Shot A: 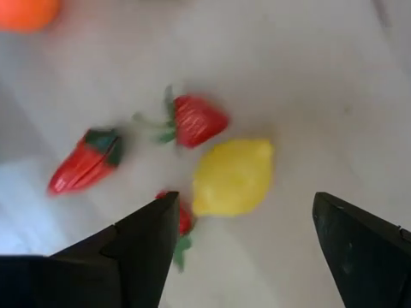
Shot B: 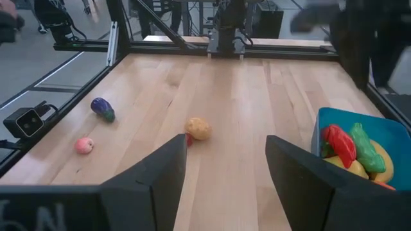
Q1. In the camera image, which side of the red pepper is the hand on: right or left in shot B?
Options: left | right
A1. left

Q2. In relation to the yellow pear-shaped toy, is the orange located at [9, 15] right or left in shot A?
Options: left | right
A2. left

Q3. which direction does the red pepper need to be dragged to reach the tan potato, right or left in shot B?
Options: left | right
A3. left

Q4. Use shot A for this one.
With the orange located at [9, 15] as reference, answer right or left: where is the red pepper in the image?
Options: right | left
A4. right

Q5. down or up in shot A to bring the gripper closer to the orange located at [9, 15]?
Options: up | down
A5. up

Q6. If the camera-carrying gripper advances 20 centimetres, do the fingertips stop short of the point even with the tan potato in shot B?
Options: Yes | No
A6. Yes

